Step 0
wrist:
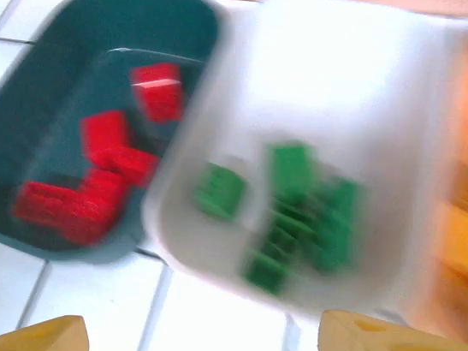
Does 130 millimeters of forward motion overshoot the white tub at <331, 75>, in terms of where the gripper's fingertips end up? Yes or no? no
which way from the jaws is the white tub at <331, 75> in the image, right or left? right
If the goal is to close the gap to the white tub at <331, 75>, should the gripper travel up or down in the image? up
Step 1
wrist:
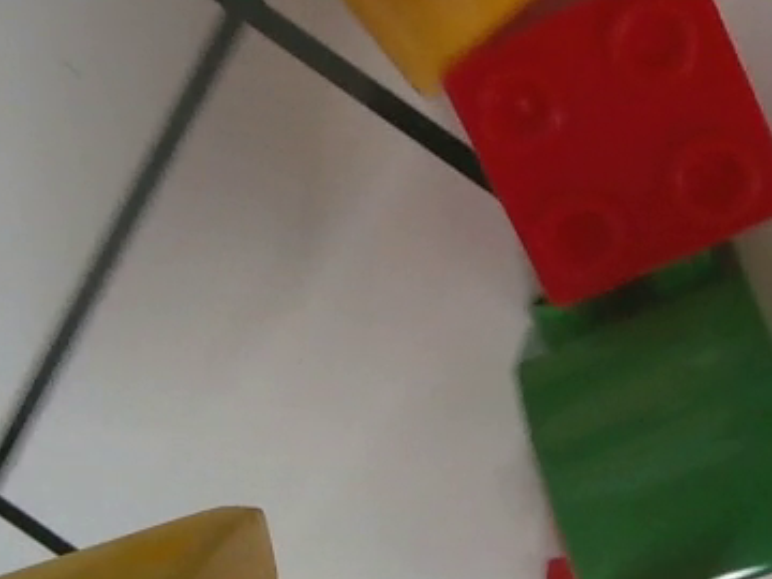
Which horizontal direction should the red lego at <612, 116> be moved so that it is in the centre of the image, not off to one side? left
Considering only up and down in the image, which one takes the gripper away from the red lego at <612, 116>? down
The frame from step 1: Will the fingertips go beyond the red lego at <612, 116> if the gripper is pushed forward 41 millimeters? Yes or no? yes
